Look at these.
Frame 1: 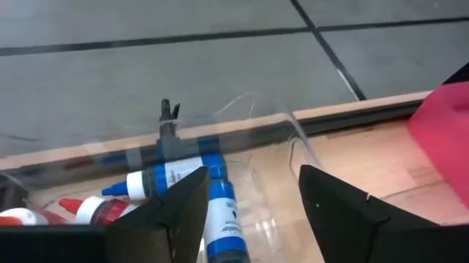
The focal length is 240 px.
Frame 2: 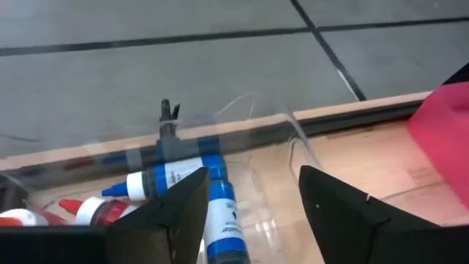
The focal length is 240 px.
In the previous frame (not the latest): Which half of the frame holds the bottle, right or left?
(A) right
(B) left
(B)

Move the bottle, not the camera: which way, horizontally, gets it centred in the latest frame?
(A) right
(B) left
(A)

